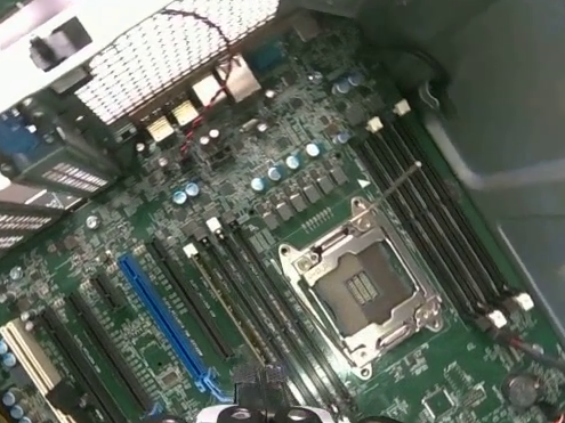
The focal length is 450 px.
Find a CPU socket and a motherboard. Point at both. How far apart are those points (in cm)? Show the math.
CPU socket: at (370, 297), depth ≈ 29.1 cm
Motherboard: at (301, 237), depth ≈ 29.1 cm
Offset across the image ≈ 5.9 cm
Depth offset = 29.1 − 29.1 = 0.0 cm
Distance = √(offset across the image² + depth offset²) = √(5.9² + 0.0²) = 5.9 cm
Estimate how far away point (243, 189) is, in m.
0.290
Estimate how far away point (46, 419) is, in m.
0.288
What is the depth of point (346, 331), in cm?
28.9
